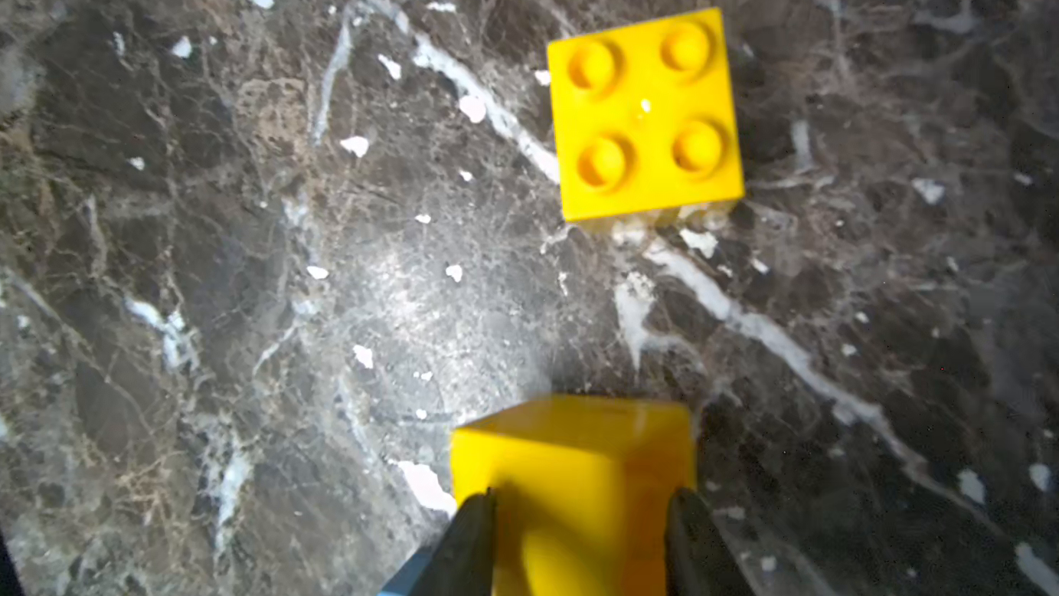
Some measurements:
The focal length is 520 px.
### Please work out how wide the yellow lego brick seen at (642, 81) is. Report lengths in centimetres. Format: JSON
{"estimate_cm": 3.1}

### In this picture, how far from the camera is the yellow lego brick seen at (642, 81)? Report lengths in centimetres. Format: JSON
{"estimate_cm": 9.2}

